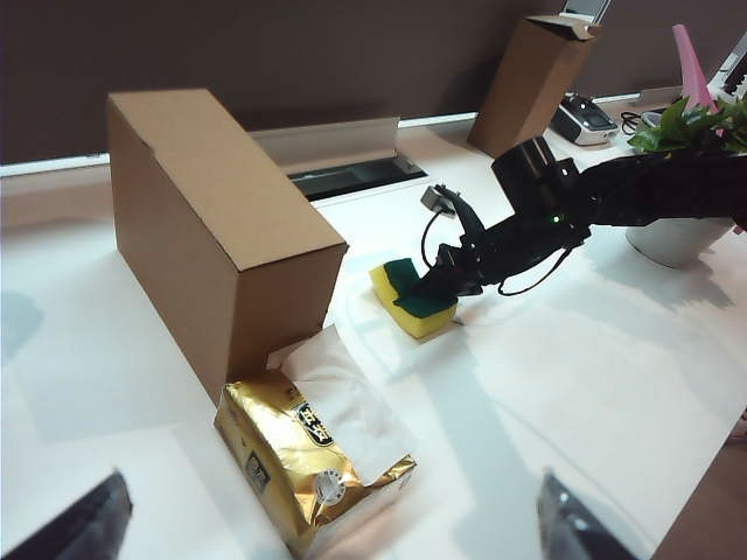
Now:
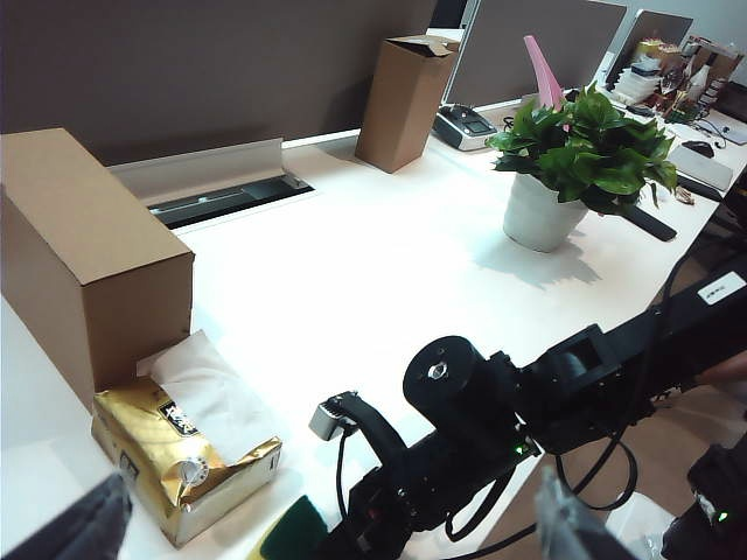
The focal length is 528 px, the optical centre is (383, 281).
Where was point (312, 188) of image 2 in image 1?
[425, 173]
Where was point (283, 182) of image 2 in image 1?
[394, 165]
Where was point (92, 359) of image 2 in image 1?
[230, 349]
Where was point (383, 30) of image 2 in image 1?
[518, 8]
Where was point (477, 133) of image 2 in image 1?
[597, 127]
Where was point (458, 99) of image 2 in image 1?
[575, 88]
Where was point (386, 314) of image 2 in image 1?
[507, 322]
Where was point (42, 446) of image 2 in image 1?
[164, 431]
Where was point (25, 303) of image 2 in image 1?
[153, 274]
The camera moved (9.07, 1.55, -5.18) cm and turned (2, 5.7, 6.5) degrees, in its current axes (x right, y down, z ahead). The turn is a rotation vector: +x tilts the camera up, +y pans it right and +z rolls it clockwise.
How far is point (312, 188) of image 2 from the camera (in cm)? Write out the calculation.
Match in image 1: (425, 173)
Lens distortion: small
Corrected for the turn = (425, 173) rotated by (-2, -5.7, -6.5) degrees = (361, 191)
Parallax in x = 361 − 312 = 49 px
Pixels from centre = 361 − 383 = -22 px
Depth = (focal length × move right − pixels from centre × move ahead) / parallax = (528 × 9.07 − (-22) × (-5.18)) / 49 = (4788.96 − 113.96) / 49 = 4675 / 49 = 95.4 cm
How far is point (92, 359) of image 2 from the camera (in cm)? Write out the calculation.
Match in image 1: (230, 349)
Lens distortion: small
Corrected for the turn = (230, 349) rotated by (-2, -5.7, -6.5) degrees = (180, 391)
Parallax in x = 180 − 92 = 88 px
Pixels from centre = 180 − 383 = -203 px
Depth = (focal length × move right − pixels from centre × move ahead) / parallax = (528 × 9.07 − (-203) × (-5.18)) / 88 = (4788.96 − 1051.54) / 88 = 3737.42 / 88 = 42.5 cm
